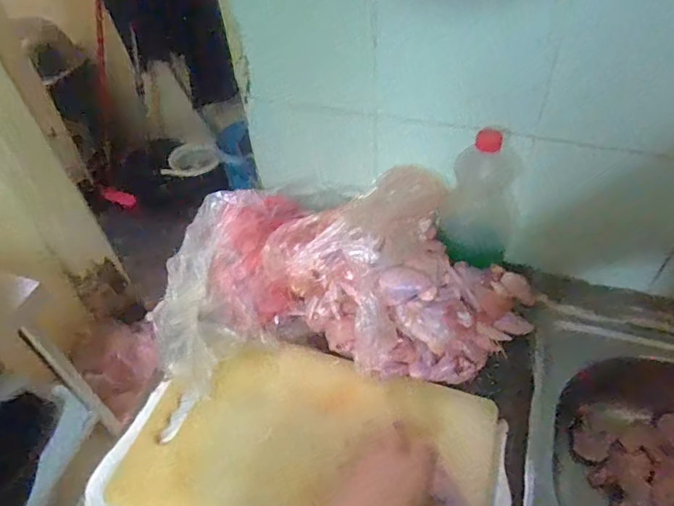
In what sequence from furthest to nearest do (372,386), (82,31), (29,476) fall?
(82,31) → (29,476) → (372,386)

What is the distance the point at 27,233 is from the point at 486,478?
4.155ft

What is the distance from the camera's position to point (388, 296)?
0.649 m

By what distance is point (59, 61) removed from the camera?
71.01 inches

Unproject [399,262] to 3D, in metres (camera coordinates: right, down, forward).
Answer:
(0.081, 0.012, 0.650)

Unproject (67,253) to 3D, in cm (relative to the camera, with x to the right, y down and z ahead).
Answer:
(-75.9, 0.1, 141.1)

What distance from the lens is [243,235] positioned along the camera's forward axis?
68.3cm

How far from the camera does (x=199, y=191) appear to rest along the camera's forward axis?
7.124ft

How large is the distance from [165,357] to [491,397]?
0.405 meters

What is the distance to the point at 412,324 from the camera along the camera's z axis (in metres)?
0.645

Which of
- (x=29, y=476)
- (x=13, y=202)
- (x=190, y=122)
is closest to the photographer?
(x=29, y=476)

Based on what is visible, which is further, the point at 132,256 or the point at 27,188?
the point at 132,256

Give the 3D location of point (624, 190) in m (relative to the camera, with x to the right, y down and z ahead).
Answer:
(0.365, -0.080, 0.638)

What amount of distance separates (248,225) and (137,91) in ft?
5.155

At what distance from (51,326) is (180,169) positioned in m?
0.943

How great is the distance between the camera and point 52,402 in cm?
116.5

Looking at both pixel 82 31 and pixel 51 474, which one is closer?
pixel 51 474

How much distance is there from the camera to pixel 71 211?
138.4cm

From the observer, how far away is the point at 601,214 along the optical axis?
0.687 meters

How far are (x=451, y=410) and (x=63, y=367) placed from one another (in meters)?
0.957

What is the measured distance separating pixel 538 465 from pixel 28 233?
130.4cm

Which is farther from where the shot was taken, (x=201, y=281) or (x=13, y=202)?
(x=13, y=202)

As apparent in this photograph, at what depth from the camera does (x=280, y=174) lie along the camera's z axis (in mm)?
772
